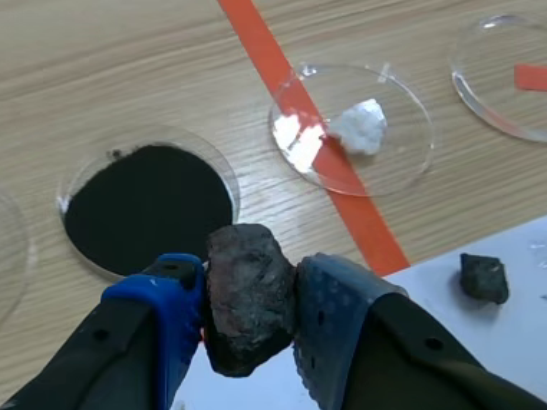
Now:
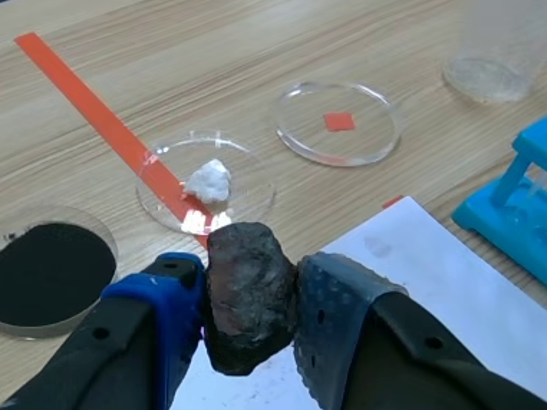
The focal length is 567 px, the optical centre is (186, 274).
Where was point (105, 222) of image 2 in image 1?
[227, 154]
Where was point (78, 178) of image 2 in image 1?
[203, 87]
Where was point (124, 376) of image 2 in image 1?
on the gripper
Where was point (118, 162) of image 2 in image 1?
[253, 76]
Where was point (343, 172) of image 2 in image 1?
[523, 147]
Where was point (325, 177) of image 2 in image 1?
[499, 148]
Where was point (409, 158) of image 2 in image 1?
out of view
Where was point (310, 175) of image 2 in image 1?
[482, 142]
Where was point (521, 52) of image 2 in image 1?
out of view
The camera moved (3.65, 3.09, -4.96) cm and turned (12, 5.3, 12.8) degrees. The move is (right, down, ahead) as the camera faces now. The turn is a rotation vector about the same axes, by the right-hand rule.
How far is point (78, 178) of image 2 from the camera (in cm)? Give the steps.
Match in image 1: (203, 87)
Lens distortion: small
With the camera's turn undone = (203, 87) rotated by (-12, -5.3, -12.8) degrees = (124, 217)
Shift in x = 124 − 78 = 46 px
Pixels from centre = 124 − 186 = -62 px
Depth = (focal length × move right − pixels from centre × move ahead) ÷ shift = (567 × 3.65 − (-62) × (-4.96)) ÷ 46 = (2069.55 − 307.52) ÷ 46 = 1762.03 ÷ 46 = 38.3 cm
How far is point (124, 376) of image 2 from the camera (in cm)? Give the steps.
Match in image 1: it moves with the camera, so can't triangulate
Depth ≈ 10.2 cm
